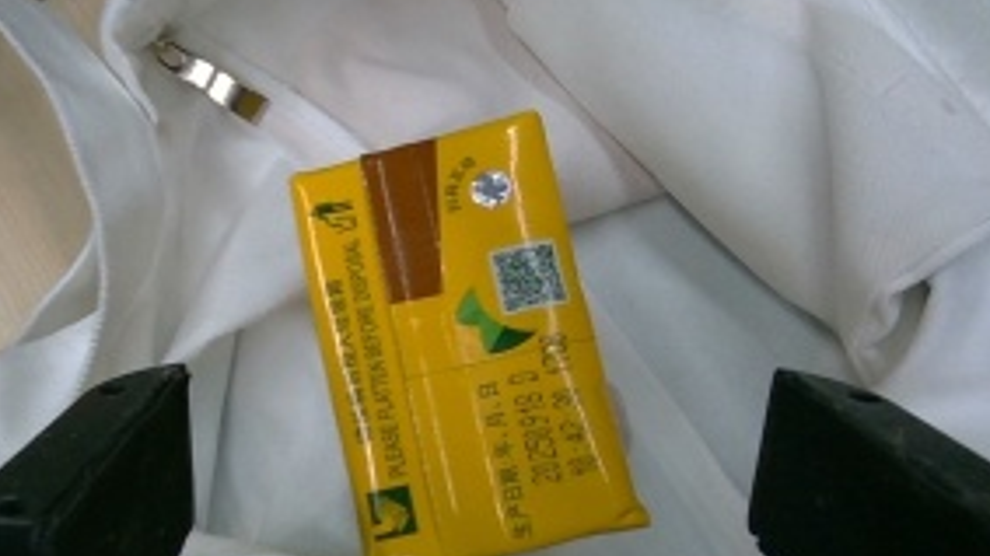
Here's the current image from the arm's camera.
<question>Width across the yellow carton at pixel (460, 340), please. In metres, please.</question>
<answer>about 0.038 m</answer>
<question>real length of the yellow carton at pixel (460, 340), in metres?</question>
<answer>about 0.062 m</answer>
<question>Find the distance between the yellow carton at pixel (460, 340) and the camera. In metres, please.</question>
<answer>about 0.110 m</answer>
